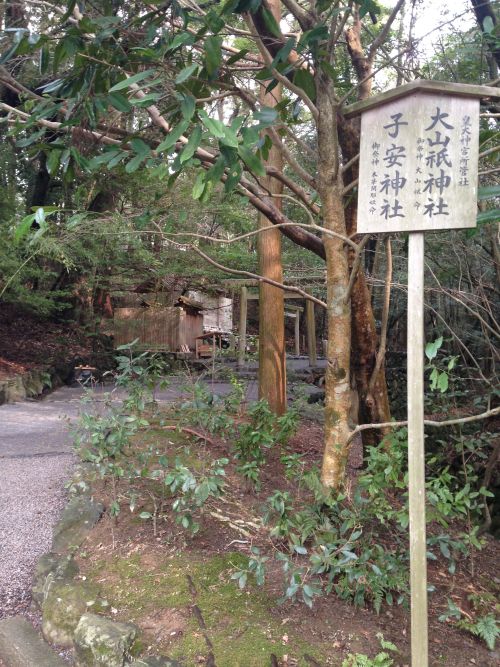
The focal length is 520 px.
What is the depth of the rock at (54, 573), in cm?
302.3
